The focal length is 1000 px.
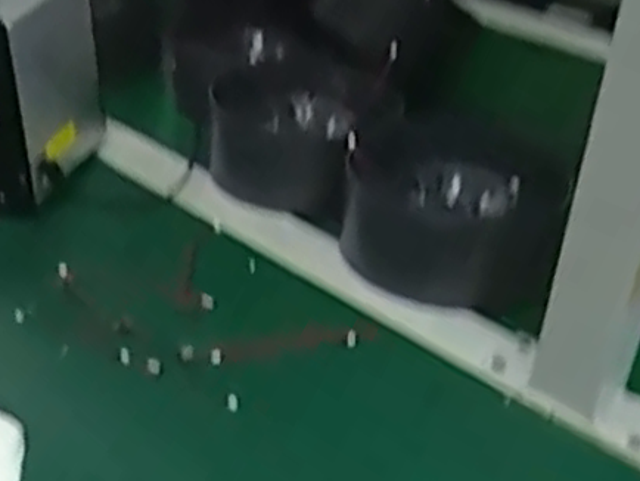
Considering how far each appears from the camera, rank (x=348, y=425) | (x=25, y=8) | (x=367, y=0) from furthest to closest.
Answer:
1. (x=367, y=0)
2. (x=25, y=8)
3. (x=348, y=425)

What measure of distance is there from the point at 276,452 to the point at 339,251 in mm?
178

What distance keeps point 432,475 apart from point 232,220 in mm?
276

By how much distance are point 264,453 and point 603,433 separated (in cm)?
18.0

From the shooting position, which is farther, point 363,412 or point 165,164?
point 165,164

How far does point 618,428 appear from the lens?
0.539 meters

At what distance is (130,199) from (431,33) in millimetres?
262

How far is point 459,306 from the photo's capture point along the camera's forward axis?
630 mm

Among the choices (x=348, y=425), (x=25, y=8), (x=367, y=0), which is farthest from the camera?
(x=367, y=0)

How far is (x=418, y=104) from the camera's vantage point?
0.744 m

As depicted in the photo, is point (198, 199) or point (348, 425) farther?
point (198, 199)

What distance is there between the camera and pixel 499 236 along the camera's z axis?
2.061 feet

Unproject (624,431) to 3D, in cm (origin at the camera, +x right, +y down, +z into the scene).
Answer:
(15.9, 10.0, 53.8)

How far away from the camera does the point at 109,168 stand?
768 millimetres

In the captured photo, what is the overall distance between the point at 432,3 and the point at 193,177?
0.240m

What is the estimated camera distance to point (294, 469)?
20.22 inches

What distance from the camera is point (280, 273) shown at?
668 millimetres

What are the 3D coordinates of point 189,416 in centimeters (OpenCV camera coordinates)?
(-7.3, 9.8, 55.2)

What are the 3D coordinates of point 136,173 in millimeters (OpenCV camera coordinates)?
(-140, -51, 757)

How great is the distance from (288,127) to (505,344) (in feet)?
0.811

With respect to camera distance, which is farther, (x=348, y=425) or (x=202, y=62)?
(x=202, y=62)

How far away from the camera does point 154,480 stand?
20.77 inches

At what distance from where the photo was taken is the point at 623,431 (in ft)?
1.763
